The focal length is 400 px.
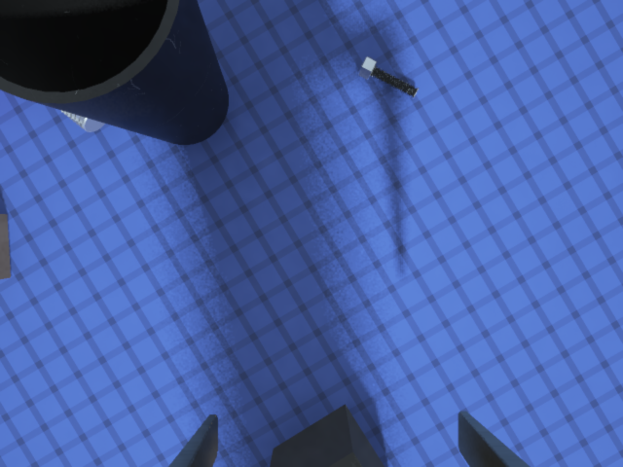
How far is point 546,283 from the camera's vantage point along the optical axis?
20.8 cm

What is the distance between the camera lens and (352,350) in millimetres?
210

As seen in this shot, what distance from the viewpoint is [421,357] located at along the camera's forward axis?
209 millimetres

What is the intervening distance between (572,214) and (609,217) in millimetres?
19

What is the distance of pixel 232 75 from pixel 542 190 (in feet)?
0.564

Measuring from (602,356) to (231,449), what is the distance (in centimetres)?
20.0

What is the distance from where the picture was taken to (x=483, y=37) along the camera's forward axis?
0.206 meters

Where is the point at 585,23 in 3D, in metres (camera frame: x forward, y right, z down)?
(0.206, 0.141, -0.108)

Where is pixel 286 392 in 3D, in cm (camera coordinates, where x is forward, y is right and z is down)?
(21.0, -1.3, 8.4)

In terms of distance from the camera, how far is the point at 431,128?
0.680 feet

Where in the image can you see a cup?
(101,48)

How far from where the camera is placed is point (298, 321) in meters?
0.210

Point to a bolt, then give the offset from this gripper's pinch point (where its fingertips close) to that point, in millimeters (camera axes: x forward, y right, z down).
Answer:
[384, 76], offset (54, 27, -152)

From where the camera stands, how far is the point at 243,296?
210 millimetres

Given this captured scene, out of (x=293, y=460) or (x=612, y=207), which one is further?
(x=612, y=207)

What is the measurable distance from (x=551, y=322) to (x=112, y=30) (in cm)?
25.0

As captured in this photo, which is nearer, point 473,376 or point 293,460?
point 293,460

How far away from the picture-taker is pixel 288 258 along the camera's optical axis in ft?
0.687

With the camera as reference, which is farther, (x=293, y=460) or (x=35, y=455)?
(x=35, y=455)
